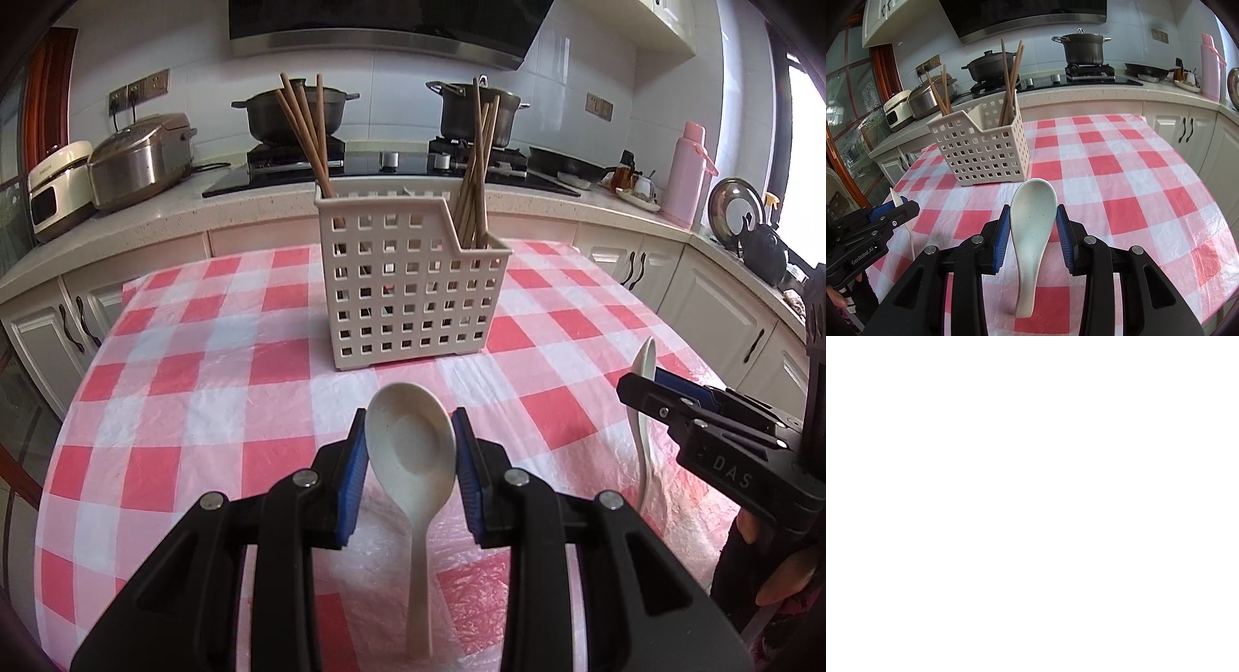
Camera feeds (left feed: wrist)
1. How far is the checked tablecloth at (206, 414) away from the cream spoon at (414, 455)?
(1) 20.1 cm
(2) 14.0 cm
(1)
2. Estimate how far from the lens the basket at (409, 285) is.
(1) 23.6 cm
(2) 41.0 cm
(1)
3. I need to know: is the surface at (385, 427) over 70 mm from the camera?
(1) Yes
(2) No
(1)
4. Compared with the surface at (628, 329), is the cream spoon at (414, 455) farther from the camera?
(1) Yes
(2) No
(2)
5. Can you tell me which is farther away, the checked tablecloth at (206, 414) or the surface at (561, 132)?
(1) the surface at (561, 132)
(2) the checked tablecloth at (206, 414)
(1)
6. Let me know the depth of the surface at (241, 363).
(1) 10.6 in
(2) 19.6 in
(1)
